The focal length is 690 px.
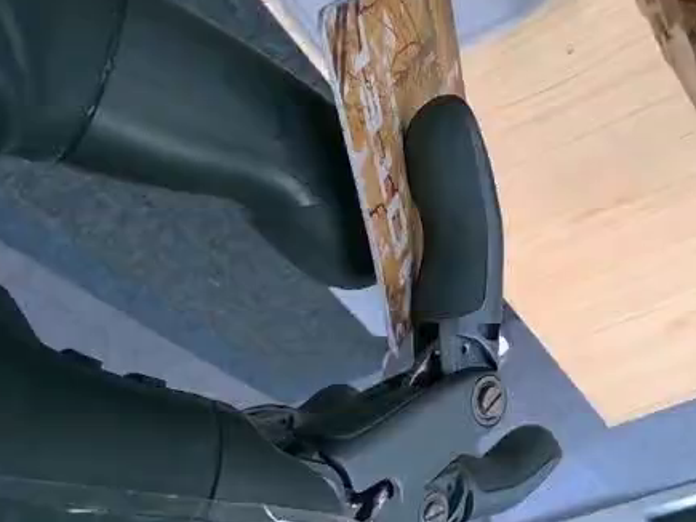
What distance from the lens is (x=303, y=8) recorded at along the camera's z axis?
9.47 inches

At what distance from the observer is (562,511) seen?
310.6 cm

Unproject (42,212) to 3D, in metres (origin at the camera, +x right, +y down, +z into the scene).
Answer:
(-0.581, -0.094, 1.413)

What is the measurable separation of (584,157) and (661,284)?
0.476 feet

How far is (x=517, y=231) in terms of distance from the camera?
382mm

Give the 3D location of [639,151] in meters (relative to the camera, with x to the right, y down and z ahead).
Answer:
(0.149, -0.056, 0.338)

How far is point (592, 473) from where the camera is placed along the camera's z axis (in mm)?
2769

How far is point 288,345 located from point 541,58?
160.3cm

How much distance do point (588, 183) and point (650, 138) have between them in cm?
3.9

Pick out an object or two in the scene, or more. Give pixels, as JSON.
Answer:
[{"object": "patterned card", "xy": [388, 140]}]

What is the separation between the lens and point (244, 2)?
1088mm

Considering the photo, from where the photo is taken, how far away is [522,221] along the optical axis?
37.6 cm

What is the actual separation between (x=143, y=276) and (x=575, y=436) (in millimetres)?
1671

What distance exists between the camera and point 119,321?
5.627 ft

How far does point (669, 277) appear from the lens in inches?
16.89
